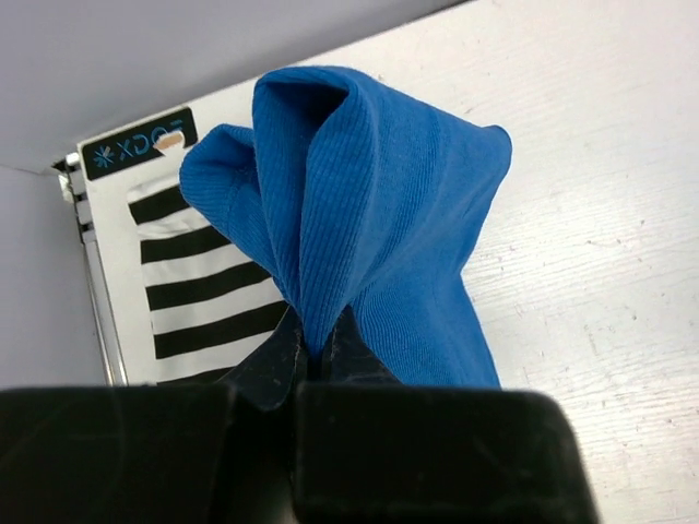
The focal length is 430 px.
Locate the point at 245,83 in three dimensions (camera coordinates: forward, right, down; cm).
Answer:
(35.5, -8.0, -15.2)

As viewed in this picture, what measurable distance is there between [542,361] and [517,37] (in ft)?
0.788

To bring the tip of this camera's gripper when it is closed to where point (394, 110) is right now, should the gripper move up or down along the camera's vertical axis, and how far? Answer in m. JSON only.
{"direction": "up", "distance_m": 0.067}

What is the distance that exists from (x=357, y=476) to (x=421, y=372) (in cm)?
15.4

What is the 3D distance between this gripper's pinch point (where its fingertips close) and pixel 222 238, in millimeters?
214

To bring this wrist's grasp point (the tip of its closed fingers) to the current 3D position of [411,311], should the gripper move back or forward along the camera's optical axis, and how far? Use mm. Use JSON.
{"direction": "forward", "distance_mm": 33}

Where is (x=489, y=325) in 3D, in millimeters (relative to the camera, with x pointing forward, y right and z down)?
(314, 109, 44)

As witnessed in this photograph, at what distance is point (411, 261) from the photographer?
18.6 centimetres

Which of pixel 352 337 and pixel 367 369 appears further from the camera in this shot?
pixel 352 337

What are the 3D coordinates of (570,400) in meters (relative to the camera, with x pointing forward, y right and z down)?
(0.302, 0.163, 0.095)

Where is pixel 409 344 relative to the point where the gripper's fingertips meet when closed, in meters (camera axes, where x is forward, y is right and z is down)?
(0.028, 0.033, 0.016)

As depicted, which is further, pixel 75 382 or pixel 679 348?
pixel 75 382

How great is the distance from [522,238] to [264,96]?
247mm

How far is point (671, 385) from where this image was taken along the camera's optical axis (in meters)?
0.291

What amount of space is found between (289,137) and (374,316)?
76mm

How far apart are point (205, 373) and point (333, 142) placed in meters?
0.272

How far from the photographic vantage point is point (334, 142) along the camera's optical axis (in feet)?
0.385

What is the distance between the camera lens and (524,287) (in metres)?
0.310

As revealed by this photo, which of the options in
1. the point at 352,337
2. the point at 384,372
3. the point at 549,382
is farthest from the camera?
the point at 549,382

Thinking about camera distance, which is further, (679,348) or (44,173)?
(44,173)

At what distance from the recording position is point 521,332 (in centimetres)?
31.0

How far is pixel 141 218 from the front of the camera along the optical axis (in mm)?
363

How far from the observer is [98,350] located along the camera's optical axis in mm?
407

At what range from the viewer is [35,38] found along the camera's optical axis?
0.264m

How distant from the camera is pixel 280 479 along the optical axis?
0.205 feet

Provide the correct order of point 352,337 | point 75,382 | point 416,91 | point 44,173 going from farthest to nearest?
point 44,173 > point 75,382 > point 416,91 > point 352,337

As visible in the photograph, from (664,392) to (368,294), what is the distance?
10.21 inches
